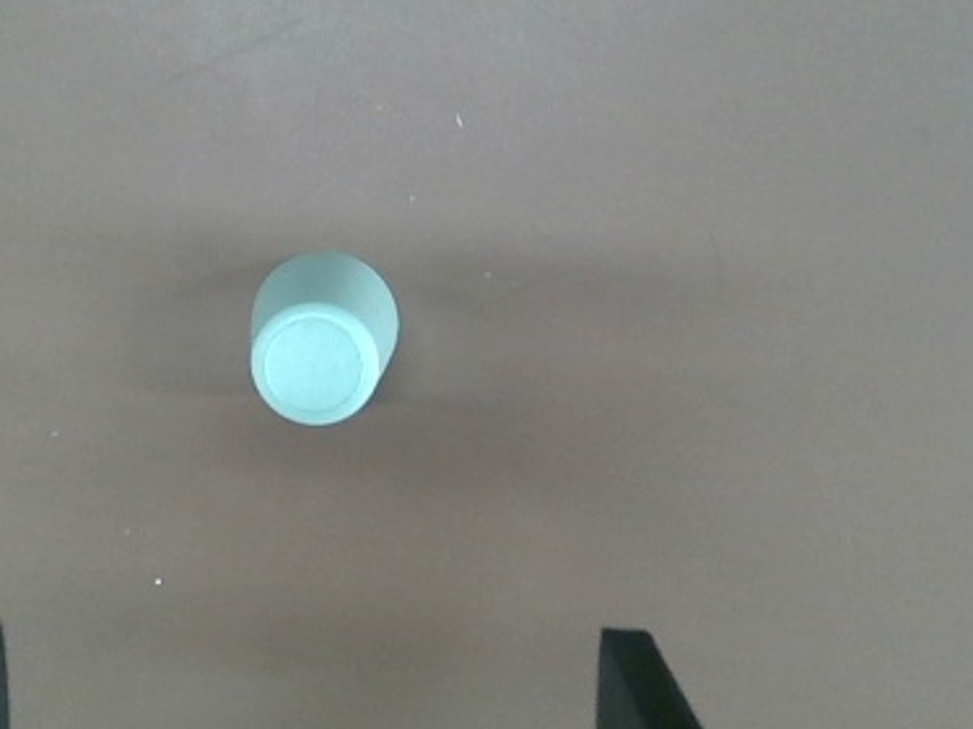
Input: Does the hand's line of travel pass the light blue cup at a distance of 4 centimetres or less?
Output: yep
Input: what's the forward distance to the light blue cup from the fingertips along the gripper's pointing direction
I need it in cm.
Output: 27.7
